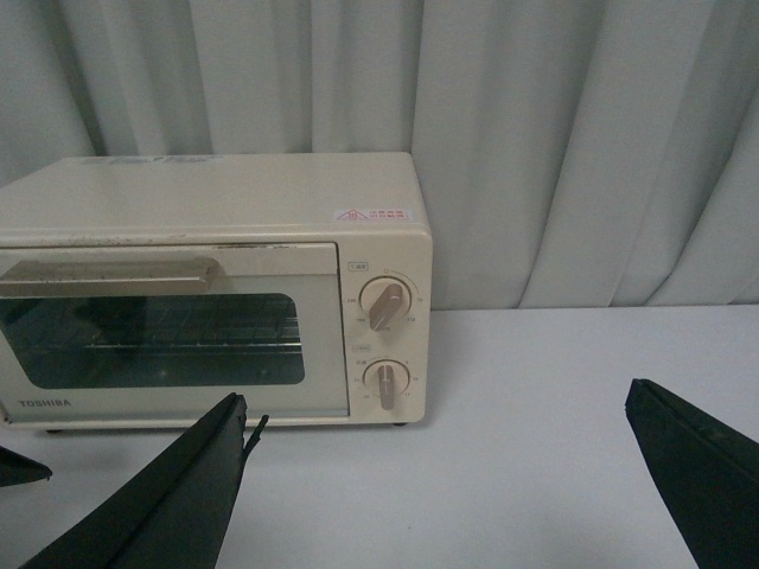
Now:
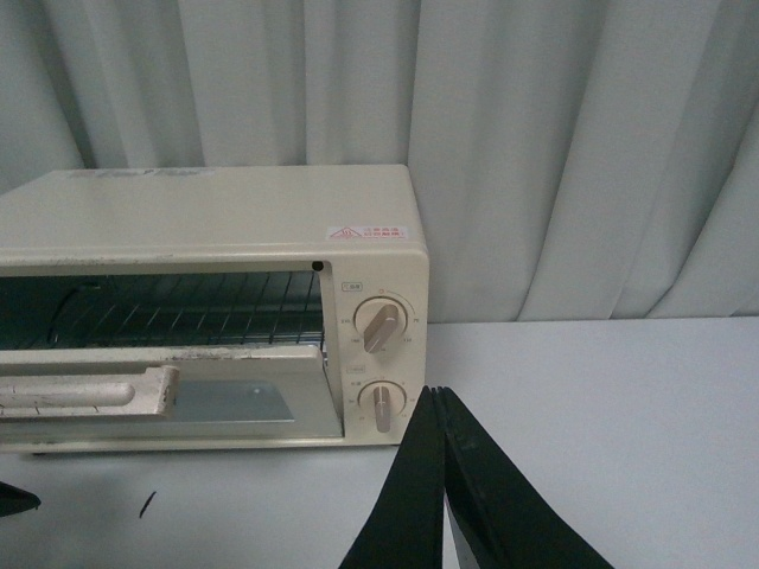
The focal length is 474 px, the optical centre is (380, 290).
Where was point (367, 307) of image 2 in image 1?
[372, 287]
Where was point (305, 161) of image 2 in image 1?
[311, 149]
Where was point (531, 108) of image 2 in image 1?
[533, 97]
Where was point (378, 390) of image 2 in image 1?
[383, 369]
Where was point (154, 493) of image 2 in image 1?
hidden
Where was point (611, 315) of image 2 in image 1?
[610, 303]
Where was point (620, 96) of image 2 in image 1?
[620, 85]
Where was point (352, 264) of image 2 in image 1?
[358, 245]
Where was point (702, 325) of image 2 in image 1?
[700, 313]
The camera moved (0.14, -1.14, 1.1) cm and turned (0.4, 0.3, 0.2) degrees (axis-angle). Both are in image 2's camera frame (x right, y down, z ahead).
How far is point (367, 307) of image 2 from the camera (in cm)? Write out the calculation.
Match in image 1: (372, 287)
Lens distortion: small
With the camera's turn undone = (372, 287) rotated by (-0.4, -0.3, -0.2) degrees = (370, 290)
Parallax in y = 290 - 307 = -17 px
Pixels from centre = 290 - 290 = 0 px
Depth = (focal length × move down - pixels from centre × move ahead) / parallax = (474 × (-1.14) - 0 × 1.1) / (-17) = (-540.36 - 0) / (-17) = -540.36 / (-17) = 31.8 cm
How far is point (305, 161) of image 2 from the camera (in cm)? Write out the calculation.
Match in image 1: (311, 149)
Lens distortion: small
With the camera's turn undone = (311, 149) rotated by (-0.4, -0.3, -0.2) degrees = (308, 153)
Parallax in y = 153 - 161 = -8 px, too small to triangulate
Depth by eye ≈ 47.3 cm
